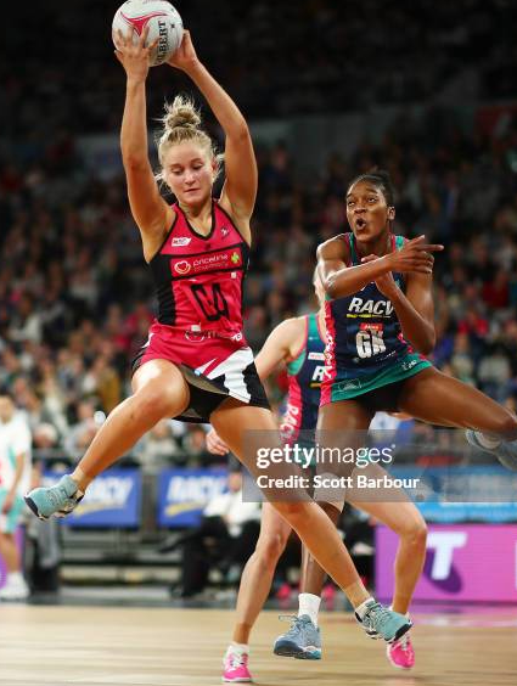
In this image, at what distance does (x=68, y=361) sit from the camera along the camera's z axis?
1806cm

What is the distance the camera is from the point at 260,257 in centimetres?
1961

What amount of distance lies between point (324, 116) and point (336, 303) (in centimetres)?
1573

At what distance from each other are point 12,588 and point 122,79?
14.1m

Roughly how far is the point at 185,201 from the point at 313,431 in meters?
2.36

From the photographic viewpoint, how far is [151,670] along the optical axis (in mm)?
6376

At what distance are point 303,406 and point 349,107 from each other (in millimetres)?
15016

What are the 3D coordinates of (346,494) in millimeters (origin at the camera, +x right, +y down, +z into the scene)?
(452, 782, 6717)

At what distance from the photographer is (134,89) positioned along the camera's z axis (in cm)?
560

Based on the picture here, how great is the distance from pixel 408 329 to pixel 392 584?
6640 millimetres

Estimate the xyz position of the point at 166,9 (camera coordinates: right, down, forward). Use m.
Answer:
(-0.41, -1.49, 5.82)

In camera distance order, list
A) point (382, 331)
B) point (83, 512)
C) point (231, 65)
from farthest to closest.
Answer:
point (231, 65) → point (83, 512) → point (382, 331)

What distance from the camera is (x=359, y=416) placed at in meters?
6.58

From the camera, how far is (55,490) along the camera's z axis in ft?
17.7

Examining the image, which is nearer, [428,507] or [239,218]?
[239,218]

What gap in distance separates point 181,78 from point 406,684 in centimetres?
1957

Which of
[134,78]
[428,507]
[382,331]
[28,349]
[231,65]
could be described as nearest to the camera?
[134,78]

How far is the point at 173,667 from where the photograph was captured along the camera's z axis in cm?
660

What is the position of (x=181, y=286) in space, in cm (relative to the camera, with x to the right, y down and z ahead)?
(-34, -25, 578)

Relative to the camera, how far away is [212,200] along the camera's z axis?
236 inches

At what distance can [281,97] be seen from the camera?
2292 cm

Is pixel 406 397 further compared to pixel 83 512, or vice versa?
pixel 83 512

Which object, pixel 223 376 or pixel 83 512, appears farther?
pixel 83 512
